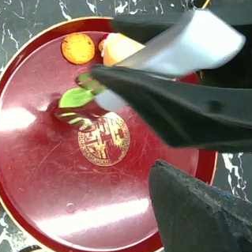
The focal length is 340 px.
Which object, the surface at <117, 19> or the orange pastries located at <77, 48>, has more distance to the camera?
The orange pastries located at <77, 48>.
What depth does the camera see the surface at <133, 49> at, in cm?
Approx. 41.5 centimeters.
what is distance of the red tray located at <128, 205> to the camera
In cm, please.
Approx. 44.5 centimeters.
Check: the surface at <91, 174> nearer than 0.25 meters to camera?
No.
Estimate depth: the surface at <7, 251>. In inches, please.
Approx. 14.8 inches.
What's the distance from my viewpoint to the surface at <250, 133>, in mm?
Approx. 188 millimeters.
